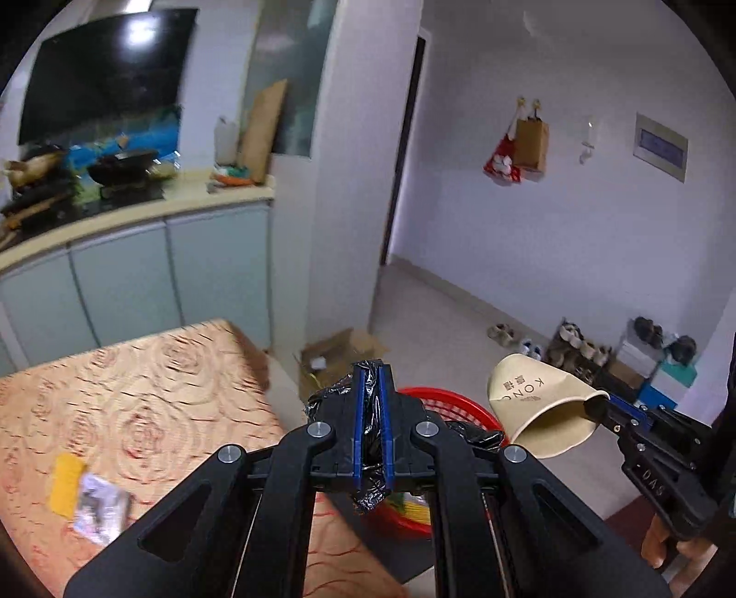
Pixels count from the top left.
The distance from the camera to the rack near x=594, y=354 is 1.218 m.
The distance from the camera to the orange patterned table near x=152, y=396 is 0.261 m.
The distance from the camera to the red basket near x=453, y=407 is 0.366 m.
The distance from the camera to the spot at pixel x=432, y=193 is 2.016 m.
The distance from the camera to the cardboard box near x=336, y=354 is 1.081 m.
The distance from the camera to the spot at pixel x=370, y=332 is 1.576 m.
